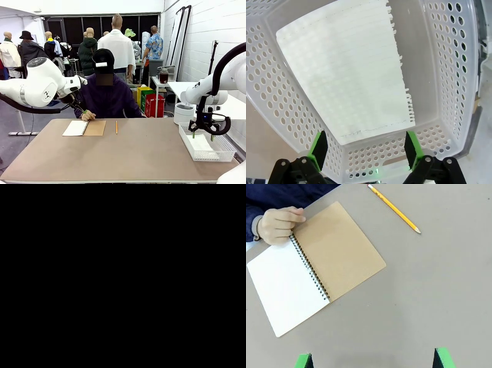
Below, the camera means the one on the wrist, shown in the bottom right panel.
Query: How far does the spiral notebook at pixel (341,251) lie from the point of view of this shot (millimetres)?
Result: 470 millimetres.
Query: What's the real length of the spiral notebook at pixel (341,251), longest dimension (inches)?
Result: 10.8 inches.
